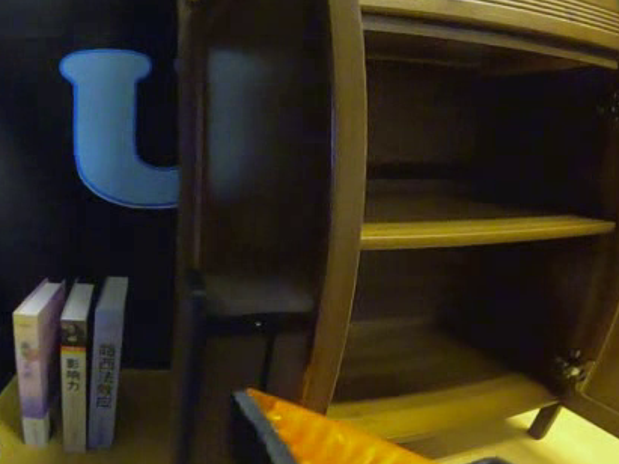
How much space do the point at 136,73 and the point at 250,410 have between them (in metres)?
0.773

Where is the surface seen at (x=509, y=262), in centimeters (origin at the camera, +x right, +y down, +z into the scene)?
(37.3, 7.1, 82.4)

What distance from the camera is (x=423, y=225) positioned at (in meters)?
0.524

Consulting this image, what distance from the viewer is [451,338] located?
2.897 feet

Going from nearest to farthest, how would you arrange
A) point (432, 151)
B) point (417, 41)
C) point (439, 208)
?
point (417, 41), point (439, 208), point (432, 151)

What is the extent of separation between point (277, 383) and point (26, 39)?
2.658 feet

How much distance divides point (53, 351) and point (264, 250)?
476 mm

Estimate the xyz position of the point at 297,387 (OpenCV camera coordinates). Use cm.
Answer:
(0.0, 5.9, 15.6)

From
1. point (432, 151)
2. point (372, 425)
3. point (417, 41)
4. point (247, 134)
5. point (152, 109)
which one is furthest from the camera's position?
point (432, 151)

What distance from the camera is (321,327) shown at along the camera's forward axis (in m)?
0.148

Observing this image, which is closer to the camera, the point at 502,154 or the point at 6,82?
the point at 6,82

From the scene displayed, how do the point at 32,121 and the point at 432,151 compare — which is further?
the point at 432,151

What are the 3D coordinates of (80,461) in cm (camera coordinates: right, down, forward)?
(-27.8, 38.2, 55.9)

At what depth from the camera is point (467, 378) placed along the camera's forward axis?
0.722 m

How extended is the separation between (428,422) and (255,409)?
55.1cm

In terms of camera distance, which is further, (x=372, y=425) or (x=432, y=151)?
(x=432, y=151)

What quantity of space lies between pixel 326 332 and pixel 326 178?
0.052m

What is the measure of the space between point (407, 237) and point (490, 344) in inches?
20.08

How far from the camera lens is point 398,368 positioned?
2.494 ft

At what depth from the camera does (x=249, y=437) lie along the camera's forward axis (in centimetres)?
13.2

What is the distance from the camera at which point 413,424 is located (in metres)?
0.598

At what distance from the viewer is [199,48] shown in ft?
1.161

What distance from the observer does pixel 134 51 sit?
0.745 meters
